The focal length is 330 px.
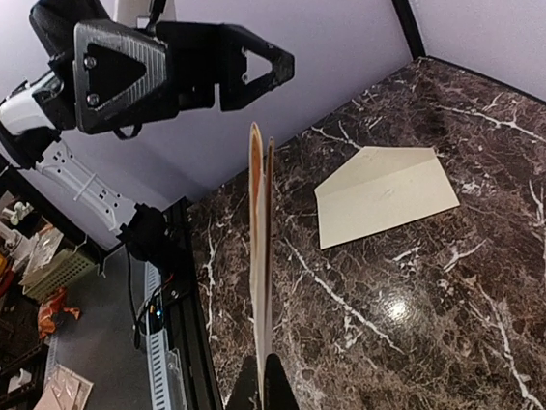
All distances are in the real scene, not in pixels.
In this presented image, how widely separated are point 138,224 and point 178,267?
0.415ft

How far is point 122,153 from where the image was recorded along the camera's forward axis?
27.37 inches

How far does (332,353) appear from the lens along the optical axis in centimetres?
37.8

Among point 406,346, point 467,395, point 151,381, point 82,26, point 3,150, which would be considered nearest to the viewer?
point 82,26

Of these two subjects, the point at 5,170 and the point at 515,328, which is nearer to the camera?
the point at 515,328

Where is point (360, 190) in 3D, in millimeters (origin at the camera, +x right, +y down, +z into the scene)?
(145, -24, 533)

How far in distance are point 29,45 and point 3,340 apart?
3377 mm

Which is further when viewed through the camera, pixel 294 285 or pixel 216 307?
pixel 216 307

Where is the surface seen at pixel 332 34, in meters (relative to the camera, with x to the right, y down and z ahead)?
(0.142, -0.394, 0.691)

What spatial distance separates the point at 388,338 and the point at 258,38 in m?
0.343

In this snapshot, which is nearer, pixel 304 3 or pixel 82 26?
pixel 82 26

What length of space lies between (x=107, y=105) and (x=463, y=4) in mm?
685

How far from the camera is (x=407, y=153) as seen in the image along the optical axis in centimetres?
53.5

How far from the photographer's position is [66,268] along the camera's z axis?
768 mm

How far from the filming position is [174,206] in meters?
0.799

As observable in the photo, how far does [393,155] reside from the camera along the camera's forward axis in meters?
0.549

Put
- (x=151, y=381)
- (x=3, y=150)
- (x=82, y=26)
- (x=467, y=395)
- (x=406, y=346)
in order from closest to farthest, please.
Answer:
(x=82, y=26), (x=467, y=395), (x=406, y=346), (x=151, y=381), (x=3, y=150)

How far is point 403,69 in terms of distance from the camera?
2.365ft

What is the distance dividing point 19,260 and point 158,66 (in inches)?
54.94

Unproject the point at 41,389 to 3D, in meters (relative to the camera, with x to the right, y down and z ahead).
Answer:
(-0.553, 0.449, 0.576)

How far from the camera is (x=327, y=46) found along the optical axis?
70.5cm

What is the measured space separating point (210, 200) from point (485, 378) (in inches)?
24.77

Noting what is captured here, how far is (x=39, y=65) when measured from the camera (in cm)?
52.5
